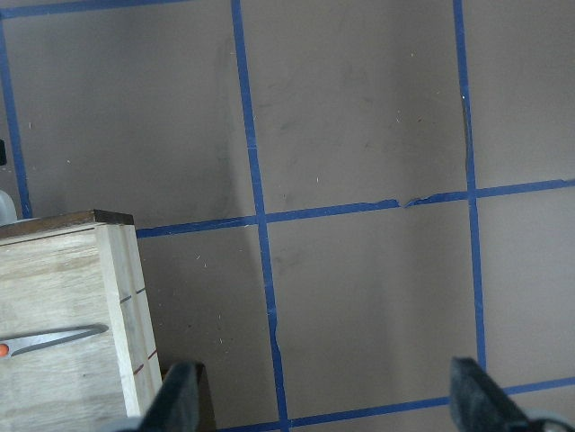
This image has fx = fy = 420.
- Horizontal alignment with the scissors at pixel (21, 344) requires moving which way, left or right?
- Left.
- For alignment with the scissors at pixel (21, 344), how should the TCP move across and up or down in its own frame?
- Left by 22.9 cm and down by 6.2 cm.
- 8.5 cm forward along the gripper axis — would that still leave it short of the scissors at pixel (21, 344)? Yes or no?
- Yes.
